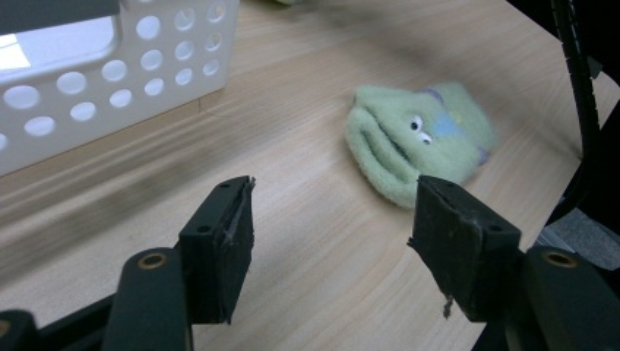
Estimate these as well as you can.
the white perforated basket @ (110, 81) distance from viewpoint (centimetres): 12.2
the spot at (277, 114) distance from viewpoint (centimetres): 18.6
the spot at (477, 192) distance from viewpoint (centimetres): 20.3
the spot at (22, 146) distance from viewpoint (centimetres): 11.8
